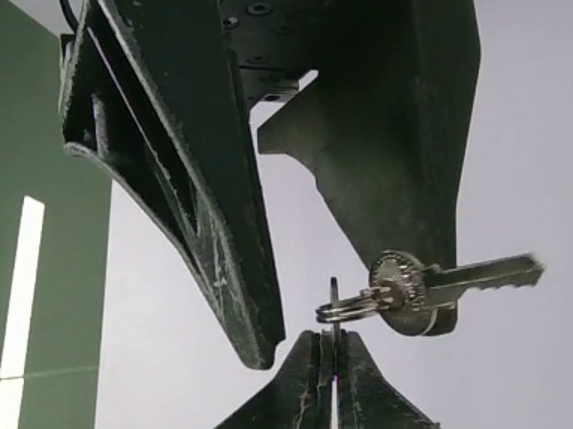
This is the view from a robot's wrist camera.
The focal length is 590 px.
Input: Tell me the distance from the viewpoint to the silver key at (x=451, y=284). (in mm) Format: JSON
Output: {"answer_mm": 122}
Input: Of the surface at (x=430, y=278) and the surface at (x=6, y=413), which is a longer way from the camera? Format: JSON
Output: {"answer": "surface at (x=6, y=413)"}
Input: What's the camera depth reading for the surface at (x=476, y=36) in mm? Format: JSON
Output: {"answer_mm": 144}
